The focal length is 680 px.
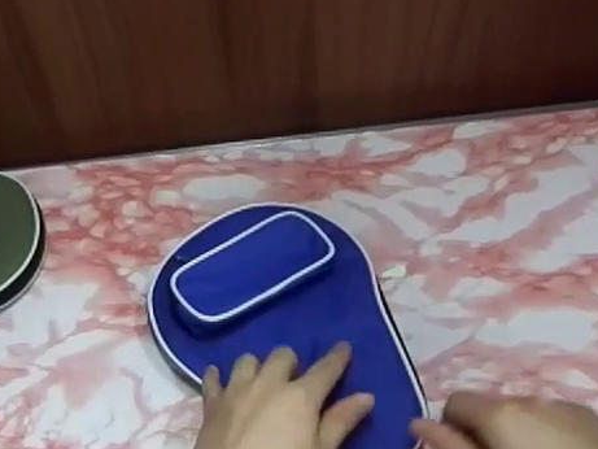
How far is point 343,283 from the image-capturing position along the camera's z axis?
0.58 m

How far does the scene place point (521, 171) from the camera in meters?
0.74

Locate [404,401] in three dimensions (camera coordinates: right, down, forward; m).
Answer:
(0.078, 0.133, 0.512)

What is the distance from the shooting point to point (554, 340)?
60.6cm

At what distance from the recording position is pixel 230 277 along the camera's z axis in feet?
1.89

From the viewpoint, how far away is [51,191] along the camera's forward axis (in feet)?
2.37

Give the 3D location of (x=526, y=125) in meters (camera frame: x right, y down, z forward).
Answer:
(0.245, -0.106, 0.786)

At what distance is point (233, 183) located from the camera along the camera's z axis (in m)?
0.73

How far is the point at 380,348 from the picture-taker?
542 millimetres

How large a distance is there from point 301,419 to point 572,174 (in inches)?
17.31

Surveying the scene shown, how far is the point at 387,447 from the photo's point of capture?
19.46 inches

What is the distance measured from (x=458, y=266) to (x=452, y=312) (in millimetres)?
53

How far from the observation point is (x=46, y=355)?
0.58 metres

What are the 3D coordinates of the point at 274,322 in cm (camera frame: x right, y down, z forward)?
(-2.1, 8.2, 56.4)
